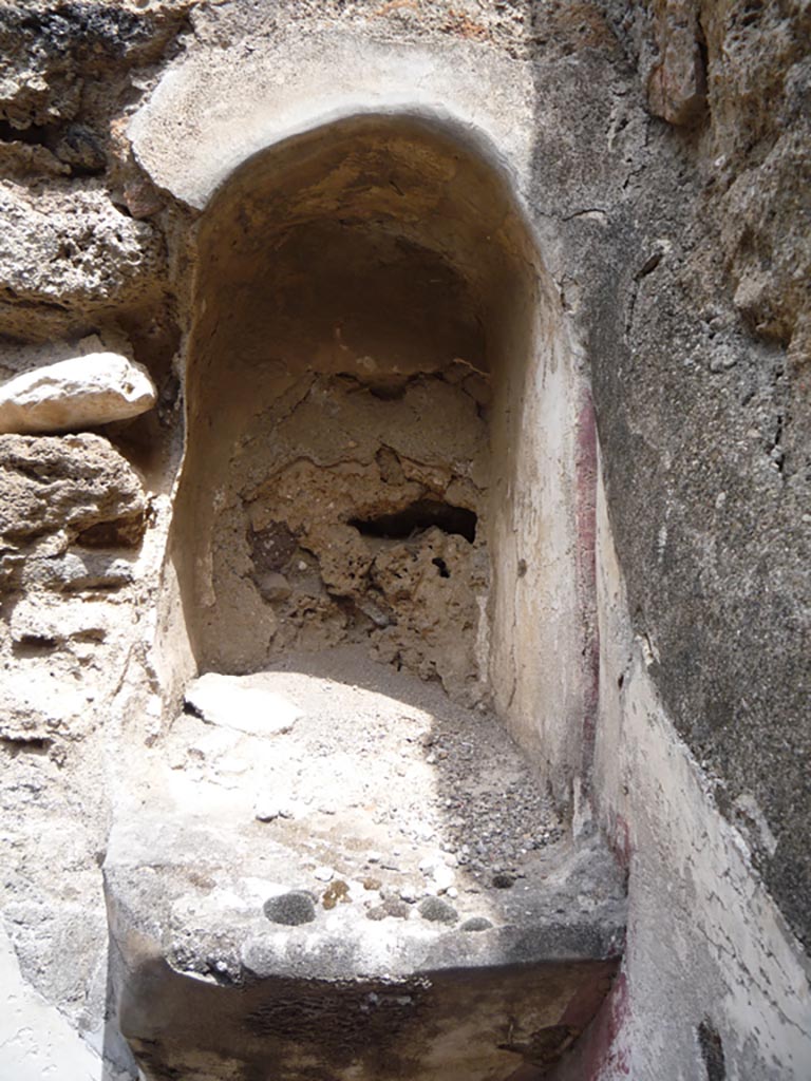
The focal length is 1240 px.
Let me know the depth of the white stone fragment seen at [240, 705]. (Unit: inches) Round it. 47
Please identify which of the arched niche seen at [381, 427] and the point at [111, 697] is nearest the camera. point at [111, 697]
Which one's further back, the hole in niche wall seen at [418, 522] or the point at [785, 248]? hole in niche wall seen at [418, 522]
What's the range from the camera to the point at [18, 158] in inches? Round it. 44
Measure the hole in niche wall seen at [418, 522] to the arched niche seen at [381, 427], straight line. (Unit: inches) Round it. 5
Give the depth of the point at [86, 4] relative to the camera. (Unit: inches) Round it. 43
